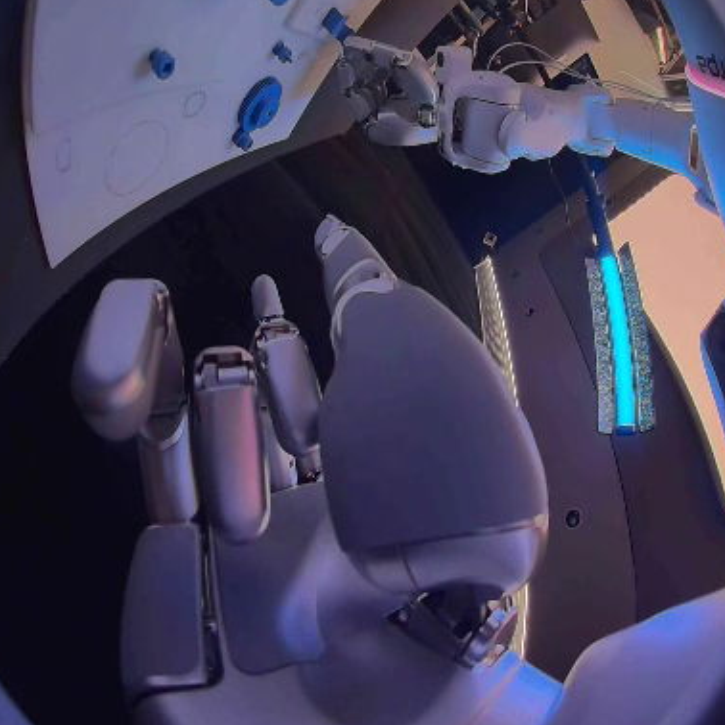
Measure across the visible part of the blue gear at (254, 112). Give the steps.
True span: about 7.6 cm
Endpoints: (235, 142), (276, 81)
Apparent span = sqrt((276 - 235)^2 + (142 - 81)^2) = 73 px
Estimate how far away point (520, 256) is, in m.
2.311
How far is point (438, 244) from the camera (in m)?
2.105
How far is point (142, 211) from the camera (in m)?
0.231
